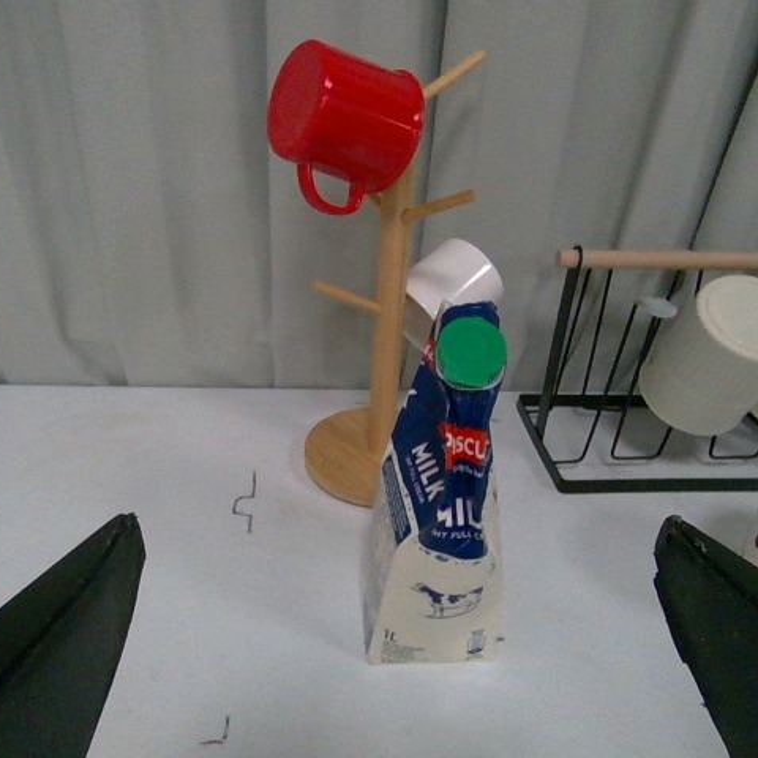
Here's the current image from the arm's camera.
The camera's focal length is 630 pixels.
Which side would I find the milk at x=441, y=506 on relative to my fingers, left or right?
Right.
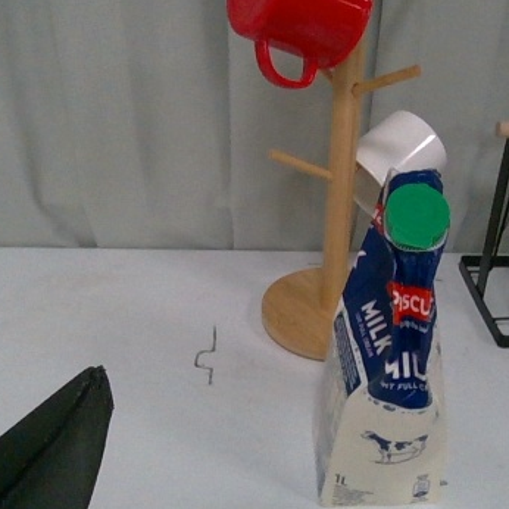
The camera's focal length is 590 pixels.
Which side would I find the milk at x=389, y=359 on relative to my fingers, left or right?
Right.
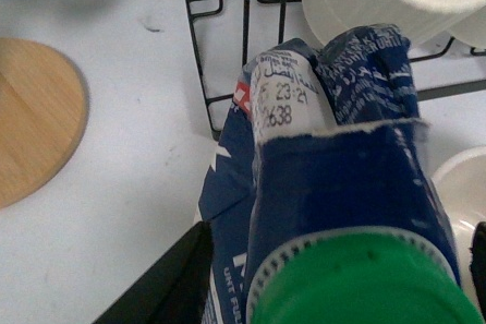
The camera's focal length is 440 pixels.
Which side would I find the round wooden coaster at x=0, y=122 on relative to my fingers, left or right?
Left.
